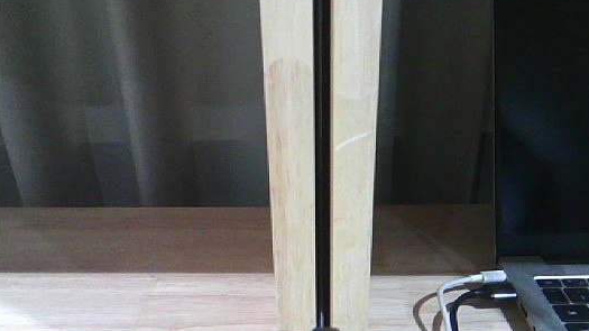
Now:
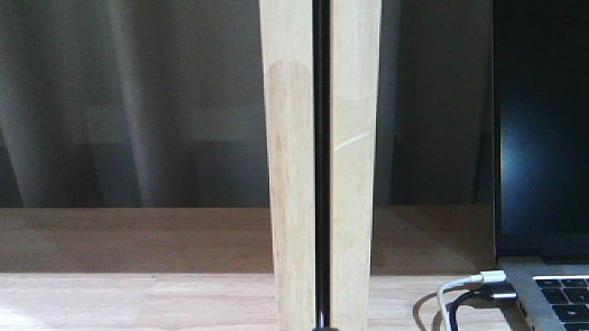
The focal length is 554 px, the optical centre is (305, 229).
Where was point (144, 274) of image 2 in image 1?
[143, 274]
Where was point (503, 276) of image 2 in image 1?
[503, 276]
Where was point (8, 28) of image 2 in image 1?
[7, 27]
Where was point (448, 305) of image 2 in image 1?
[448, 305]
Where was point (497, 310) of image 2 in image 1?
[498, 310]
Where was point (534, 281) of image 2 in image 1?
[535, 280]
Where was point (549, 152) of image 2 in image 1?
[549, 151]
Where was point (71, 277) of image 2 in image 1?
[70, 277]
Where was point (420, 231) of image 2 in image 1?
[420, 231]
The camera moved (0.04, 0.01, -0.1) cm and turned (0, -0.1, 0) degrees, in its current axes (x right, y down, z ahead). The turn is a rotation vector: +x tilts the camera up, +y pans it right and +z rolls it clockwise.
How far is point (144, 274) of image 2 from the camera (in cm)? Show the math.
In image 1: (143, 274)
Lens distortion: small
Corrected for the turn = (143, 274) rotated by (0, 0.1, 0) degrees = (144, 274)
Disparity in x = 144 - 144 = 0 px, too small to triangulate
Depth ≈ 44.9 cm
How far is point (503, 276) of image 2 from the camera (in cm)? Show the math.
In image 1: (503, 276)
Lens distortion: small
Corrected for the turn = (503, 276) rotated by (0, 0.1, 0) degrees = (504, 276)
Disparity in x = 504 - 503 = 1 px, too small to triangulate
Depth ≈ 41.3 cm
